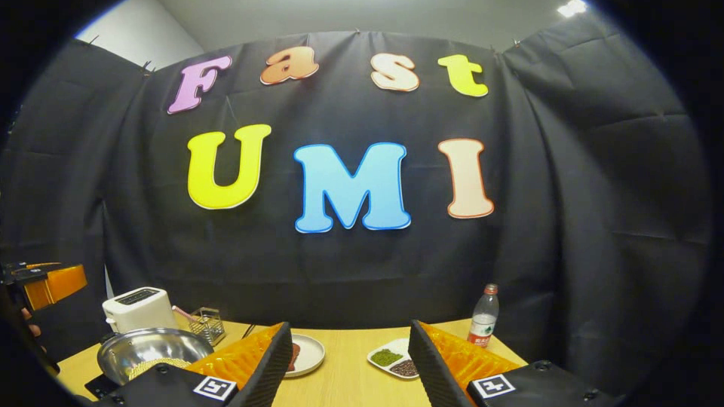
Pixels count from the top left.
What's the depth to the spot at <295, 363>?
approx. 44.4 centimetres
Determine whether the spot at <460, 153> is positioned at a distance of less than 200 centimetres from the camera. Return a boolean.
true
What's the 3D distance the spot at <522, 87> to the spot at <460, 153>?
approx. 54.4 centimetres
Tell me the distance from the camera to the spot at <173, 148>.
approx. 70.0 centimetres
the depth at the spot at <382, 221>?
approx. 73.1 centimetres
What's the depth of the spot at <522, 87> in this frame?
approx. 78.3 centimetres
